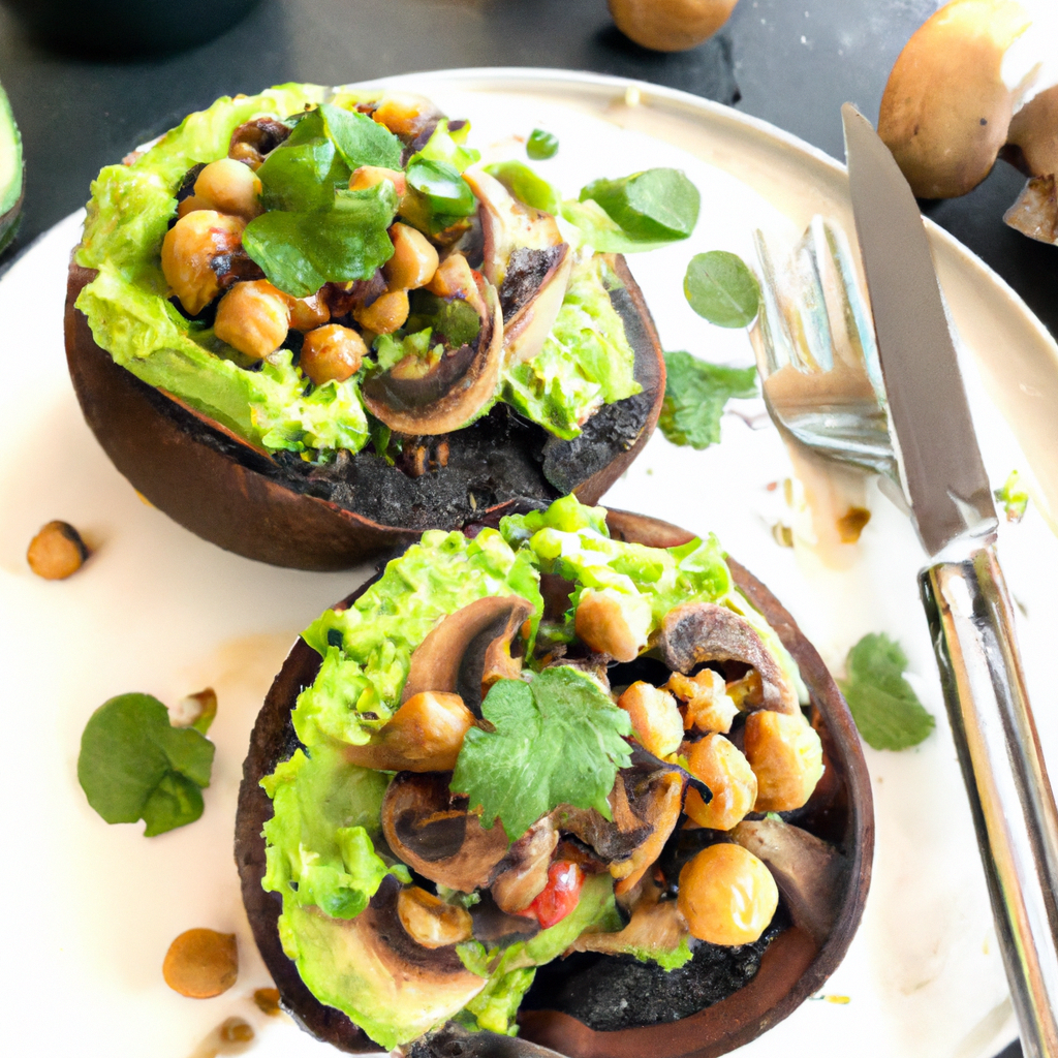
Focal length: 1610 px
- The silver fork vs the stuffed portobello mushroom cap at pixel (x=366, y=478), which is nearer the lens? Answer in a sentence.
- Between the silver fork and the stuffed portobello mushroom cap at pixel (x=366, y=478), the lens is nearest to the stuffed portobello mushroom cap.
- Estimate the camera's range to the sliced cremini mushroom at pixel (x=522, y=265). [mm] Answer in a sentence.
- The estimated depth of the sliced cremini mushroom at pixel (x=522, y=265) from the camera is 230 mm.
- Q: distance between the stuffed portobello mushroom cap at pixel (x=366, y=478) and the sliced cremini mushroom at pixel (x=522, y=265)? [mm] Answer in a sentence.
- The distance from the stuffed portobello mushroom cap at pixel (x=366, y=478) to the sliced cremini mushroom at pixel (x=522, y=265) is 38 mm.
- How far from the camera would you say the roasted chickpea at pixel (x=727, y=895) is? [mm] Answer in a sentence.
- The z-distance from the camera to the roasted chickpea at pixel (x=727, y=895) is 202 mm.
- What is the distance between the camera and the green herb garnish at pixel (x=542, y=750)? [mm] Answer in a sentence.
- From the lens, the green herb garnish at pixel (x=542, y=750) is about 194 mm away.
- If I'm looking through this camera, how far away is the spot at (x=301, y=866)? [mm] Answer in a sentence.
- From the lens, the spot at (x=301, y=866) is about 199 mm away.
